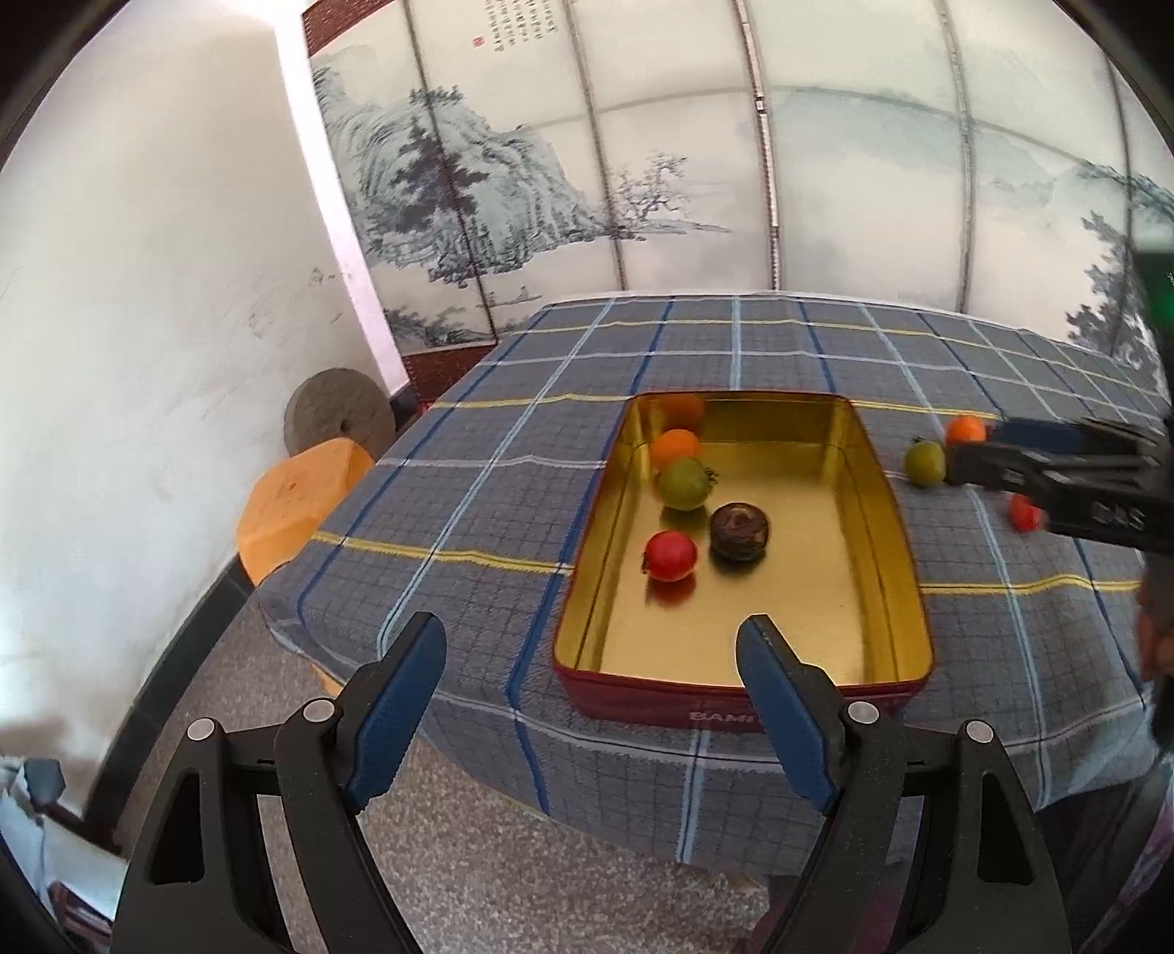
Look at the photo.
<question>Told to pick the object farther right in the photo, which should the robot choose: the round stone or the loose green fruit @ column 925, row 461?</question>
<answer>the loose green fruit</answer>
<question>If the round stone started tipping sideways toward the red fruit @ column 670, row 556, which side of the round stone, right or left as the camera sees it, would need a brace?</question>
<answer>right</answer>
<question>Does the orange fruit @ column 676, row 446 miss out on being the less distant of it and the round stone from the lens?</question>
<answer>no</answer>
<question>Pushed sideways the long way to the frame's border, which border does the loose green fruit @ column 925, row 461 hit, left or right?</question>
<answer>left</answer>
